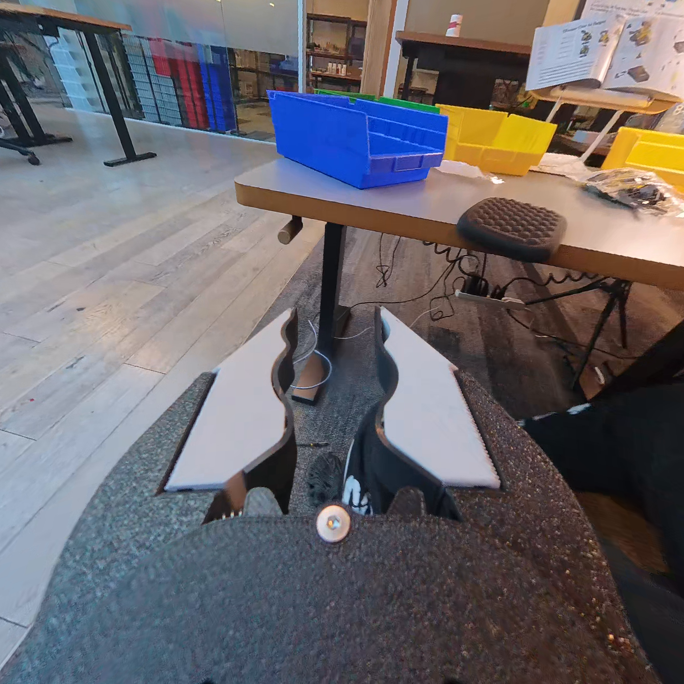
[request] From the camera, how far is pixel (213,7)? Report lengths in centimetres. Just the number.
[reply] 331.5
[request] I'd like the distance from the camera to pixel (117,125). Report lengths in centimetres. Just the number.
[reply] 258.1
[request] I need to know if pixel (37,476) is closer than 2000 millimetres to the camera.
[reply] Yep.
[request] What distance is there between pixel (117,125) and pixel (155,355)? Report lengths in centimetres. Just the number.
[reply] 284.6
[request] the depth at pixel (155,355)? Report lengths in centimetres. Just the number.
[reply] 104.9
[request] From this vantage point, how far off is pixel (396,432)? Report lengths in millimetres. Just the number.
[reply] 74
